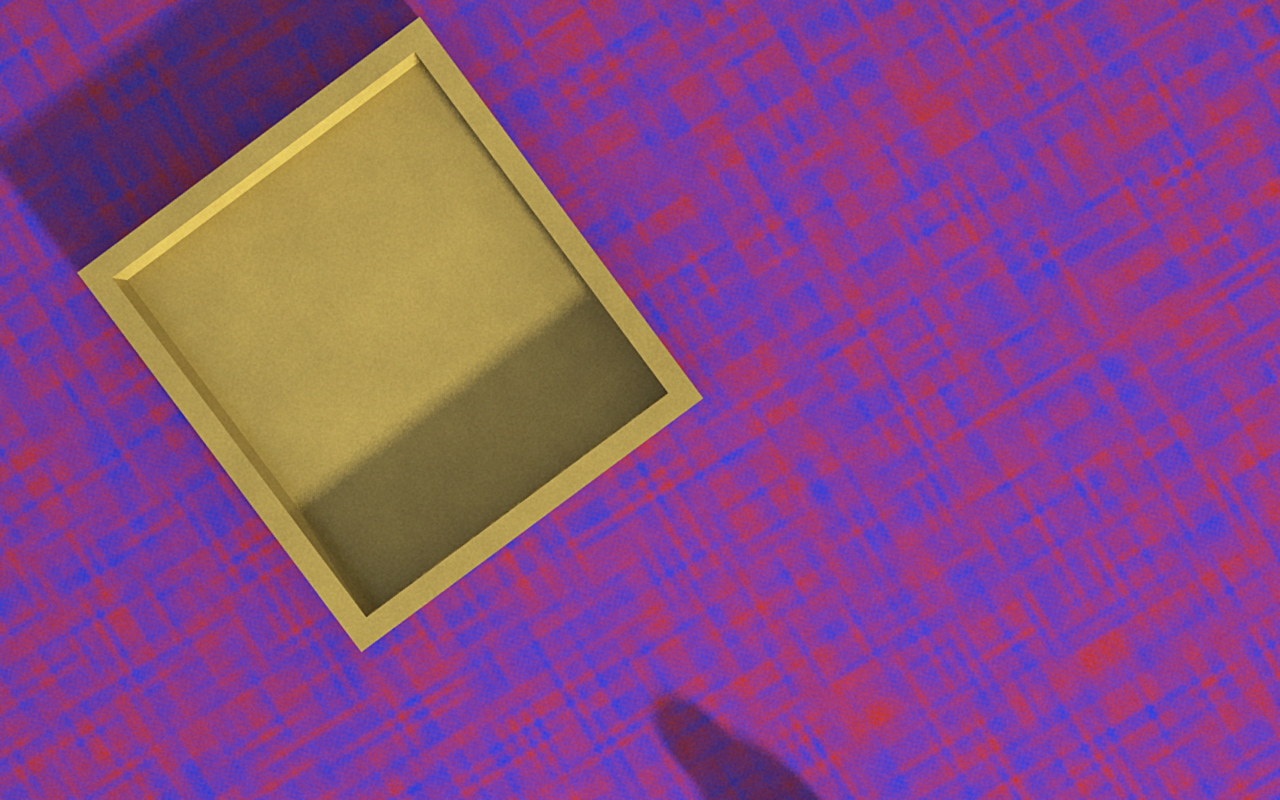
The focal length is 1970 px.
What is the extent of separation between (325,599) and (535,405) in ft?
0.226

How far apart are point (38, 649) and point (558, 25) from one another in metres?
0.201

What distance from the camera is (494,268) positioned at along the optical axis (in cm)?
48.3

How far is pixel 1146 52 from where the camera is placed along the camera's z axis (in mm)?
485

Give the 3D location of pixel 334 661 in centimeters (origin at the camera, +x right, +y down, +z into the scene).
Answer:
(-7.6, 6.5, 48.8)

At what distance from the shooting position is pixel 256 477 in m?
0.470

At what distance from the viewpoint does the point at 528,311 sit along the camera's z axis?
483mm

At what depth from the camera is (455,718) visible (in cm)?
48.9

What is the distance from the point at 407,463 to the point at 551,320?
5.0cm

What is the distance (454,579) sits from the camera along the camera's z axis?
0.471 meters

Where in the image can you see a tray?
(390,334)

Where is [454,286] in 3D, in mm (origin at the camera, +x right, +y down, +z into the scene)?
(-45, -28, 483)

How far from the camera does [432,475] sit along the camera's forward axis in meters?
0.484

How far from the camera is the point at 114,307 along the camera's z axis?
1.540ft

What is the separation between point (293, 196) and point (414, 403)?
0.059 meters
